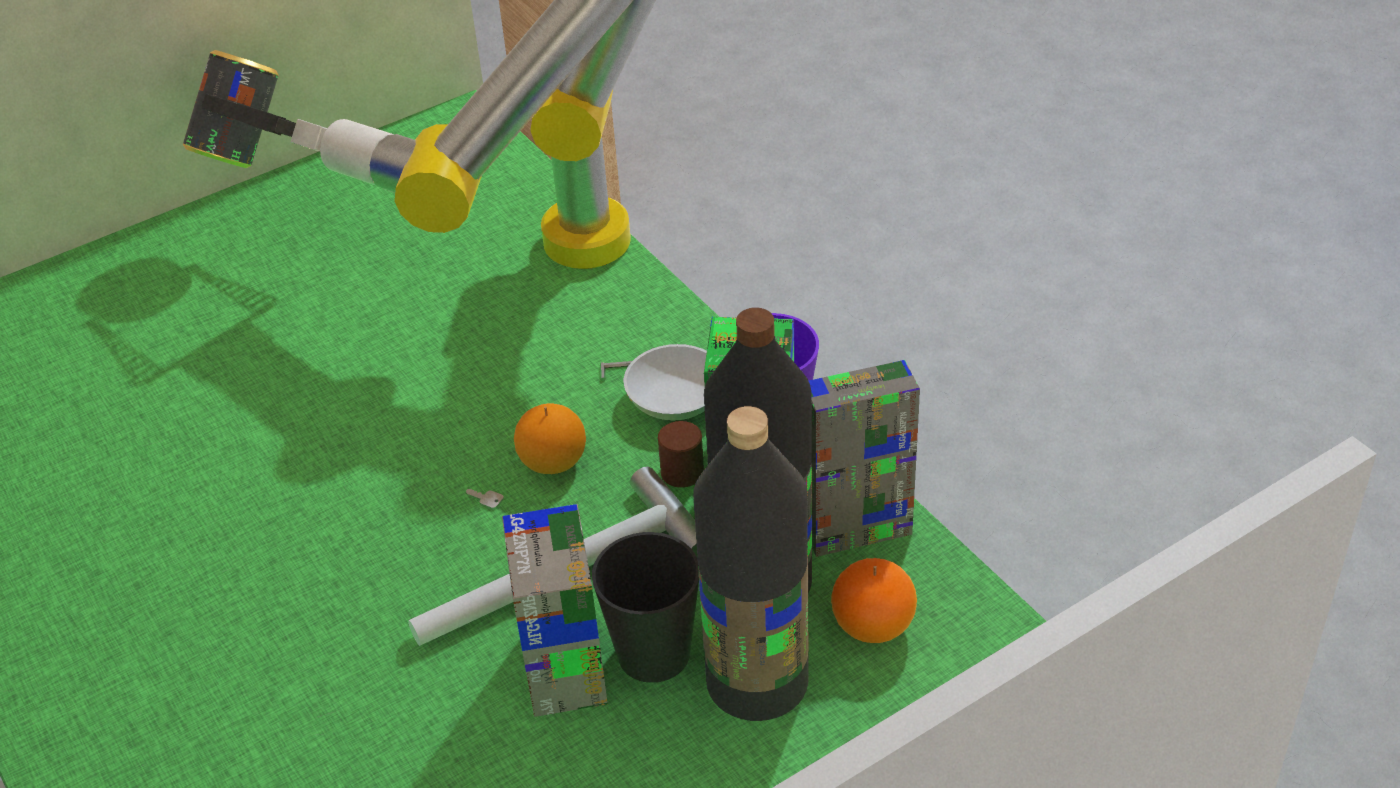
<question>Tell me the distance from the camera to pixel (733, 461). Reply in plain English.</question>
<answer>By my estimate, pixel (733, 461) is 1.34 metres from the camera.</answer>
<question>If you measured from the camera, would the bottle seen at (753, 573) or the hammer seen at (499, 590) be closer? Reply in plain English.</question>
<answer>In the depth comparison of the bottle seen at (753, 573) and the hammer seen at (499, 590), the closer one is the bottle.</answer>
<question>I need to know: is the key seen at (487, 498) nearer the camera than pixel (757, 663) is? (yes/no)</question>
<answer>no</answer>
